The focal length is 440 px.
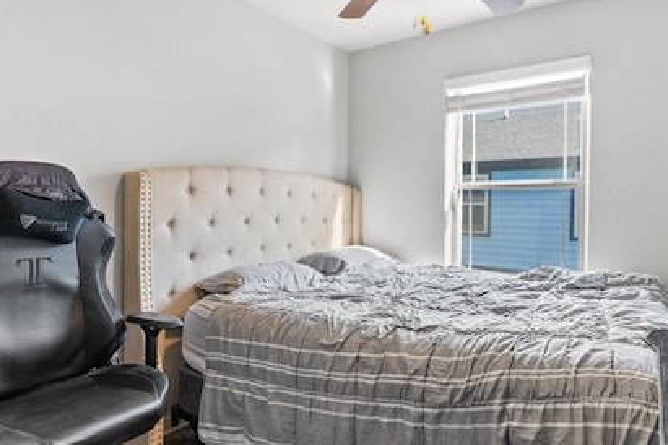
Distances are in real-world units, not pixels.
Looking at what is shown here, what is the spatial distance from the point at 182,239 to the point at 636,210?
8.74 feet

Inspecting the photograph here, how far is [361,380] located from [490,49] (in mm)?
2568

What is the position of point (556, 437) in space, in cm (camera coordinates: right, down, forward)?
(62, 60, 118)

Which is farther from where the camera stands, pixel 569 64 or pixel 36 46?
pixel 569 64

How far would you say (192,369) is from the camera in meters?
2.17

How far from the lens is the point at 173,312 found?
236cm

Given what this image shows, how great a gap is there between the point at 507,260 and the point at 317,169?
164 cm

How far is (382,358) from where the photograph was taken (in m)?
1.51

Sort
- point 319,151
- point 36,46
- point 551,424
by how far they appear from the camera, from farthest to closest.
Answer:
point 319,151 → point 36,46 → point 551,424

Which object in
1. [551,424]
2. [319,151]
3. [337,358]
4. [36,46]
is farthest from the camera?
[319,151]

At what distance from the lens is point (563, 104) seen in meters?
2.81

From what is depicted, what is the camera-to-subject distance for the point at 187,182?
242 cm

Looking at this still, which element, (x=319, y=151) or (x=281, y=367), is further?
(x=319, y=151)

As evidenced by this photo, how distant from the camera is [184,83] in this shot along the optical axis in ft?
8.31

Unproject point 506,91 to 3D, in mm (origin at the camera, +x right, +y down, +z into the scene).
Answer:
(1256, -949, 3013)

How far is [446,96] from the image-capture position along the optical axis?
328cm

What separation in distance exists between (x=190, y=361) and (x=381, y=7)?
95.3 inches

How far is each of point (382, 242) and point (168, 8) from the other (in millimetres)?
2247

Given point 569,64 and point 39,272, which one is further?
point 569,64

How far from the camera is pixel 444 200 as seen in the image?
3331 millimetres

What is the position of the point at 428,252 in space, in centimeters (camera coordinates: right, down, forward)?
(76, 24, 342)

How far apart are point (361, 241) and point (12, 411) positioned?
8.63 feet

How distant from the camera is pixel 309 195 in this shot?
326cm
